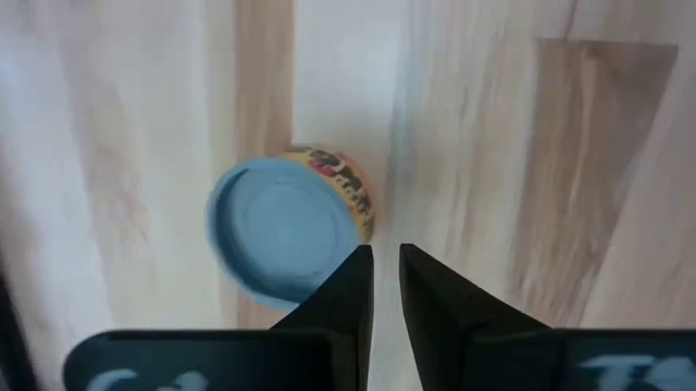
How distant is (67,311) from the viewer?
0.247 metres

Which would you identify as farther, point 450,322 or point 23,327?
point 23,327

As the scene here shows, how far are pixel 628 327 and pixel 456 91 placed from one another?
0.117 m

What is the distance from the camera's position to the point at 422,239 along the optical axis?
15.4 cm

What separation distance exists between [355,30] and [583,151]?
9.5cm

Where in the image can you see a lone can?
(290, 222)

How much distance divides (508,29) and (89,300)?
0.946 ft

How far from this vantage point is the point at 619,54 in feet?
0.373

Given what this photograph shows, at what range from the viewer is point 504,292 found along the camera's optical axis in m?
0.151

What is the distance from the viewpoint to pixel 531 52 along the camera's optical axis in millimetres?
120

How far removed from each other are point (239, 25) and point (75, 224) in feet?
0.550

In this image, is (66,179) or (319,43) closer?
(319,43)

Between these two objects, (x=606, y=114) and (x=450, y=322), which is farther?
(x=606, y=114)

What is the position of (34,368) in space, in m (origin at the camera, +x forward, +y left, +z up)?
(0.284, 0.258, -0.138)

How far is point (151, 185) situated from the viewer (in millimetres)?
188

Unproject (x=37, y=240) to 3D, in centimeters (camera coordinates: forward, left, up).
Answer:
(23.2, 20.9, -2.8)

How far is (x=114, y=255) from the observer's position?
21.5 cm

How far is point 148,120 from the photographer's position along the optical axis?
0.576 ft
